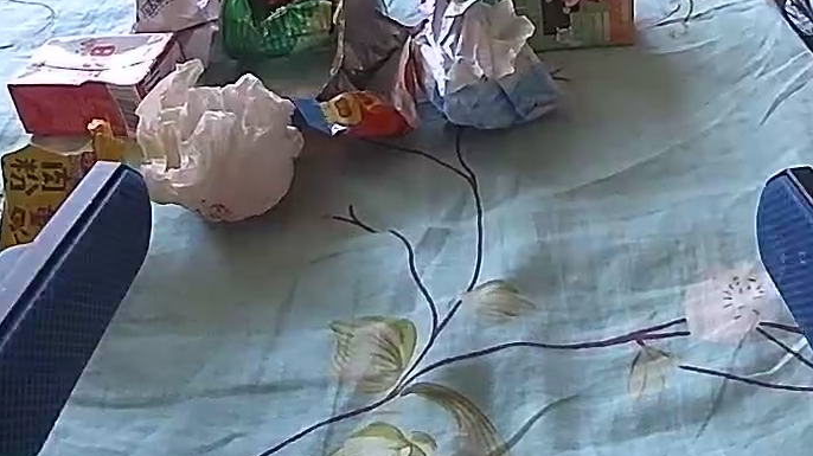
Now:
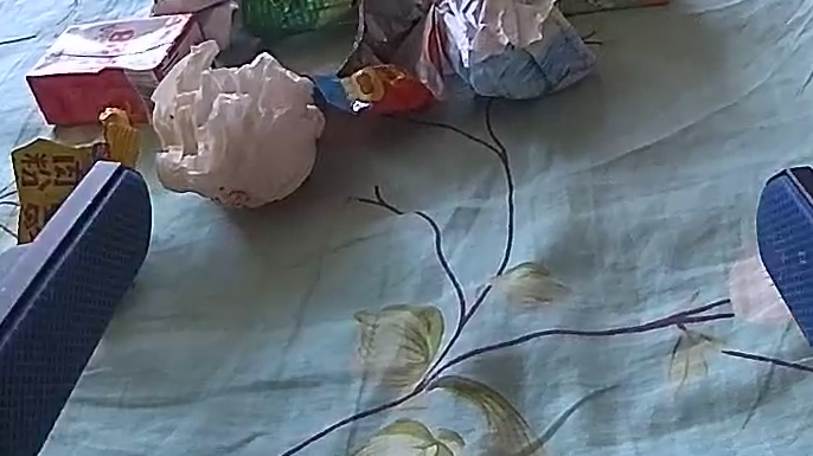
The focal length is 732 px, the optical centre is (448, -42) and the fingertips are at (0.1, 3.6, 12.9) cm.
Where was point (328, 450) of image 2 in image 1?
[306, 450]
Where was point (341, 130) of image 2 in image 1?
[319, 151]
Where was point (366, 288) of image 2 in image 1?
[341, 299]
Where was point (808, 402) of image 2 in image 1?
[760, 413]
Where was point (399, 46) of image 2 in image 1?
[375, 74]
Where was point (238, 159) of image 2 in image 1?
[221, 174]
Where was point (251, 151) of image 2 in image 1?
[234, 167]
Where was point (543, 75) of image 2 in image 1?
[512, 107]
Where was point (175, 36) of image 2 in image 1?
[157, 53]
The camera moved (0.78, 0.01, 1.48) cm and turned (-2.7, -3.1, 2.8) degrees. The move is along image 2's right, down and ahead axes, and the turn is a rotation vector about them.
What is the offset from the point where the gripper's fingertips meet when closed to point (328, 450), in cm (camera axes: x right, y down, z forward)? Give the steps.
In image 1: (306, 450)
Lens distortion: too large to triangulate
Estimated depth ~ 15.5 cm
Right of the camera ~ -3.1 cm
Down from the camera ~ 12.7 cm
From the fingertips = (right, down, depth) - fingertips = (-3.1, 12.7, 15.5) - (0.1, 3.6, 12.9) = (-3.2, 9.1, 2.6) cm
Between the fingers? no
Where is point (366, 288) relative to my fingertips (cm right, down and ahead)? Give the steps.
In image 1: (341, 299)
Lens distortion: noticeable, but triangulation still works here
With the camera's turn undone = (341, 299) rotated by (2.7, 3.1, -2.8) degrees = (398, 260)
Shift in x = 398 - 366 = 32 px
Pixels from centre = 398 - 448 = -50 px
Depth = (focal length * move right - pixels from centre * move ahead) / shift = (732 * 0.78 - (-50) * 1.48) / 32 = (570.96 - (-74)) / 32 = 644.96 / 32 = 20.2 cm
Right of the camera ~ -2.5 cm
Down from the camera ~ 9.9 cm
From the fingertips = (right, down, depth) - fingertips = (-2.5, 9.9, 20.2) - (0.1, 3.6, 12.9) = (-2.6, 6.3, 7.3) cm
Between the fingers? no
